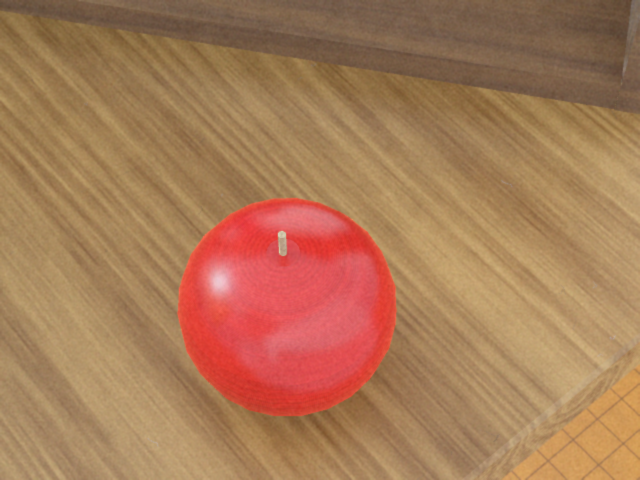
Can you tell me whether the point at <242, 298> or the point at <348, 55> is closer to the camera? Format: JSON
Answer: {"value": "point at <242, 298>"}
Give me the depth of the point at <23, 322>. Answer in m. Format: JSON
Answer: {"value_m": 0.464}
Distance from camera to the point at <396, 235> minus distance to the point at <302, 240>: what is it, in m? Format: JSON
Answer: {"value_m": 0.080}
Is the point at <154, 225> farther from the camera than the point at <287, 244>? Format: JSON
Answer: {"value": true}
